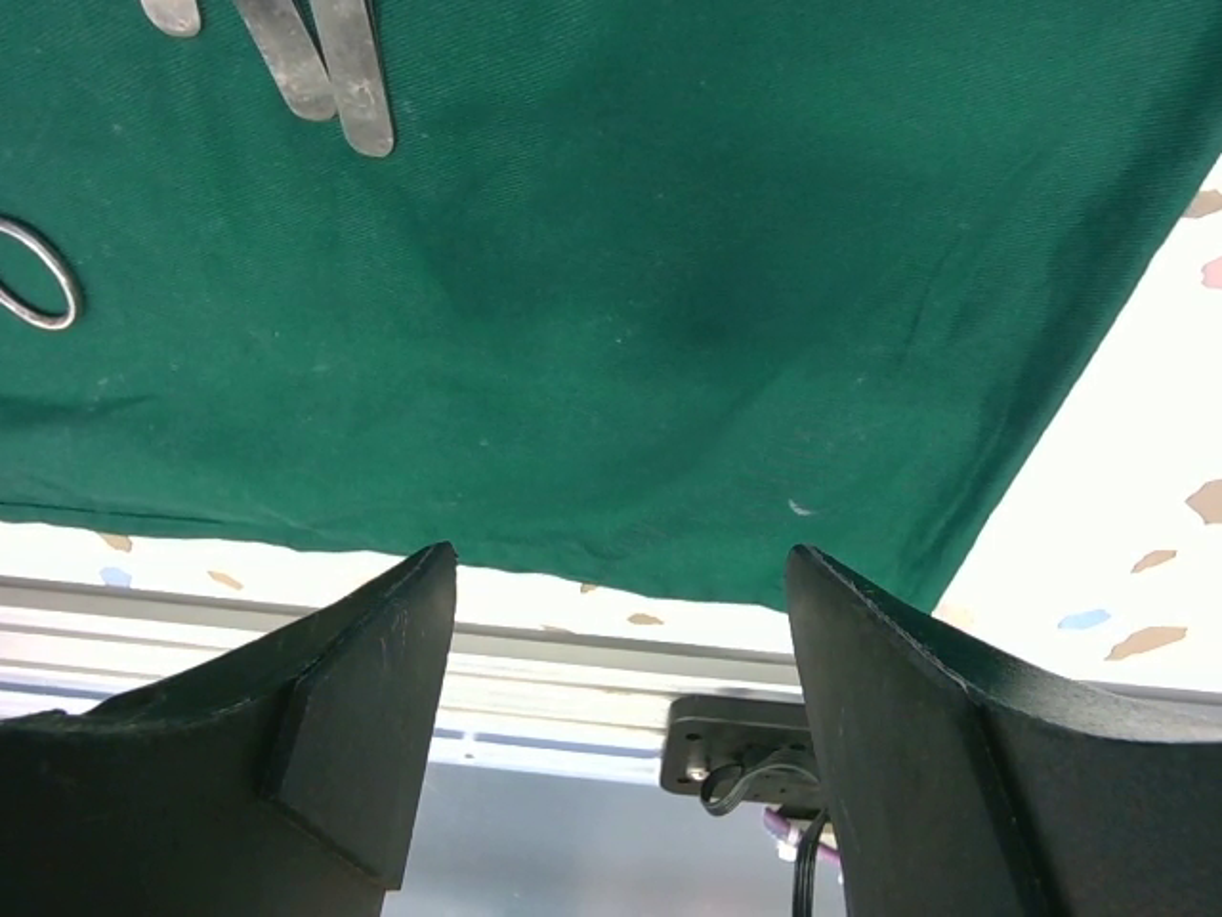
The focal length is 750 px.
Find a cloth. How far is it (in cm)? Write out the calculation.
Location: (697, 287)
Edge pixels: (88, 304), (1121, 304)
Apparent span = 1121 - 88 = 1033 px
Real span: about 23.0 cm
Depth = focal length * real span / apparent span = 750 * 23.0 / 1033 = 16.7 cm
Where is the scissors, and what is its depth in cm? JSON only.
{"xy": [48, 323], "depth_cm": 18.1}
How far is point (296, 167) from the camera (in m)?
0.152
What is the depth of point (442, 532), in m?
0.228
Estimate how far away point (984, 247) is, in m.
0.150
